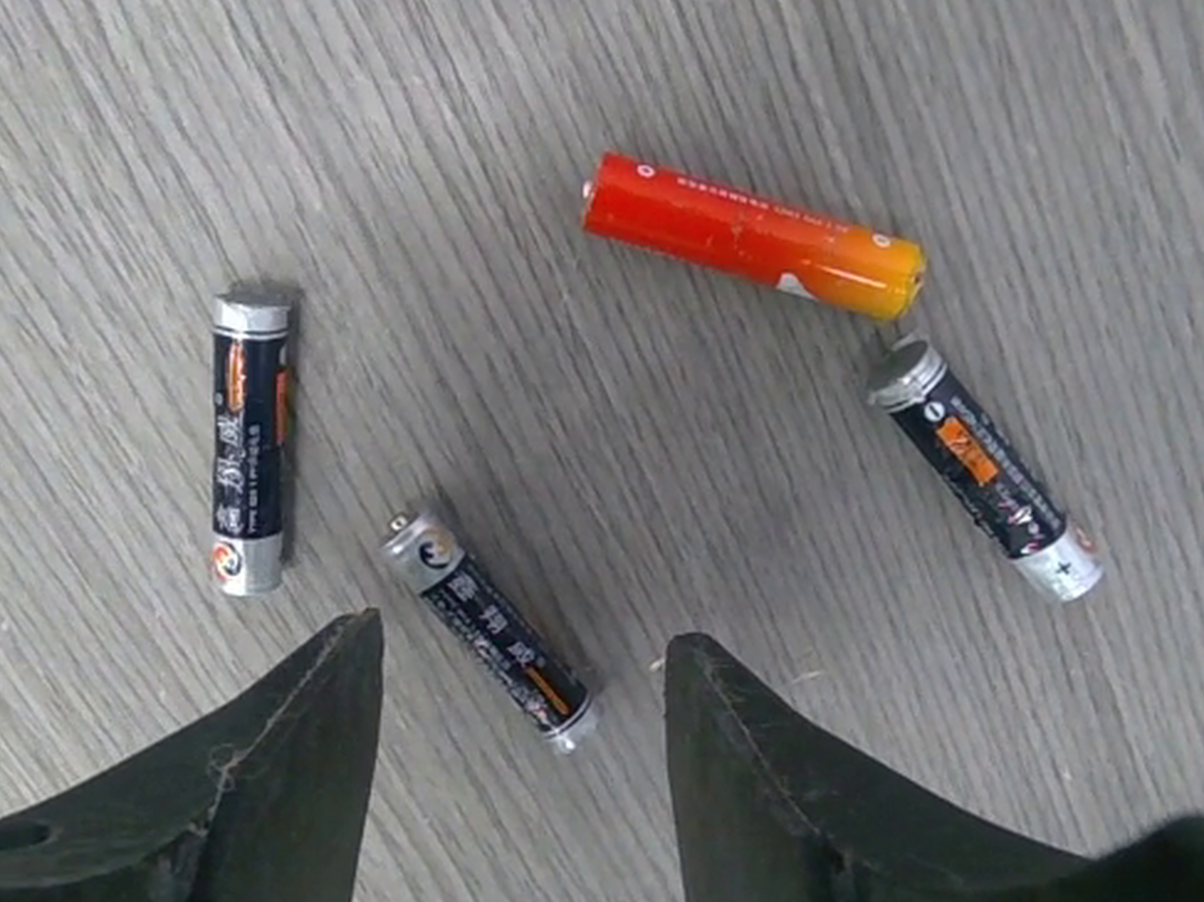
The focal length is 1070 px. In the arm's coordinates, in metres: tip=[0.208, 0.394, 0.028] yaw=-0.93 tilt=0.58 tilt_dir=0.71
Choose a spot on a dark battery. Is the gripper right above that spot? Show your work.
Dark battery: at (443, 572)
Where the gripper would land: (521, 628)
Offset right in the picture ≈ -0.011 m
Offset up in the picture ≈ 0.008 m
Picture right, in the arm's axes = (cos(yaw), sin(yaw)) = (cos(-0.93), sin(-0.93)) = (0.598, -0.802)
Picture up, in the arm's axes = (-sin(yaw), cos(yaw)) = (0.802, 0.598)
Move = offset right * picture right + offset up * picture up = -0.011 * (0.598, -0.802) + 0.008 * (0.802, 0.598) = (0.000, 0.014) m
Target = tip + move = (0.208, 0.394) + (0.000, 0.014) = (0.208, 0.408) m
Length of the move = sqrt(0.000^2 + 0.014^2) = 0.014 m
Lined up (within 0.02 m)? 0.014 < 0.02, so yes
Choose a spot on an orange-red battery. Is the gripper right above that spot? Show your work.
Orange-red battery: at (661, 211)
Where the gripper would land: (521, 628)
Offset right in the picture ≈ 0.019 m
Offset up in the picture ≈ 0.058 m
Picture right, in the arm's axes = (cos(yaw), sin(yaw)) = (cos(-0.93), sin(-0.93)) = (0.598, -0.802)
Picture up, in the arm's axes = (-sin(yaw), cos(yaw)) = (0.802, 0.598)
Move = offset right * picture right + offset up * picture up = 0.019 * (0.598, -0.802) + 0.058 * (0.802, 0.598) = (0.058, 0.019) m
Target = tip + move = (0.208, 0.394) + (0.058, 0.019) = (0.266, 0.413) m
Length of the move = sqrt(0.058^2 + 0.019^2) = 0.061 m
Lined up (within 0.02 m)? 0.061 >= 0.02, so no
